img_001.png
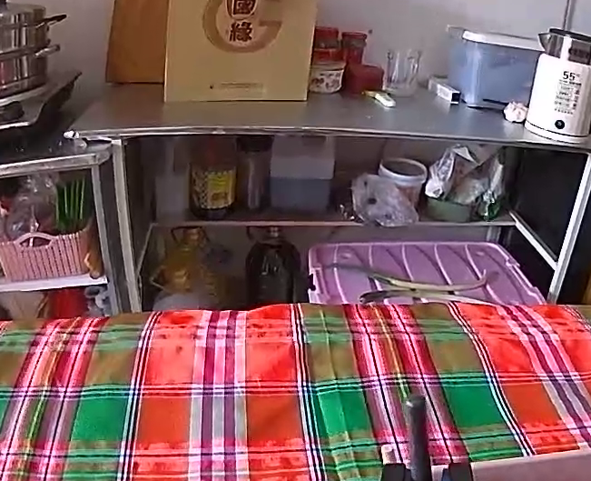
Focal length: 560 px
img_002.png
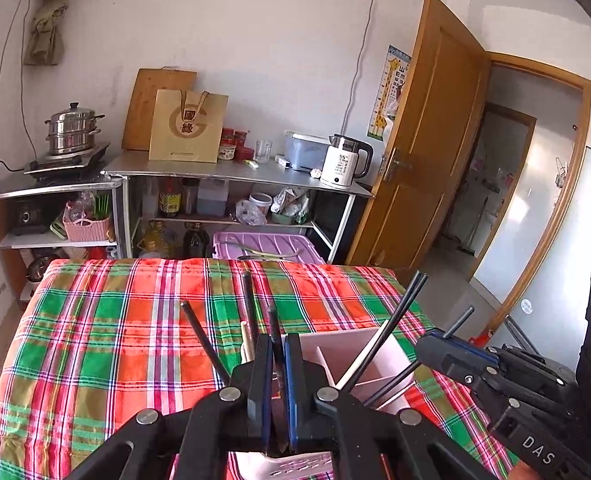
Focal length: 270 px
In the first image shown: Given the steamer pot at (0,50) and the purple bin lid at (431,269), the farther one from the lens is the purple bin lid.
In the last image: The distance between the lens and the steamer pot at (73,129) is 30 in.
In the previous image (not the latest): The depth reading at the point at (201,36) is 44 in.
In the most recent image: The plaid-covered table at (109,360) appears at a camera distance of 10 in.
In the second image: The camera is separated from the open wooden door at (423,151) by 51 in.
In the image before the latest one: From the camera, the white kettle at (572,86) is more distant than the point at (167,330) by 21 in.
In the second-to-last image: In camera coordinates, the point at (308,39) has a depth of 45 in.
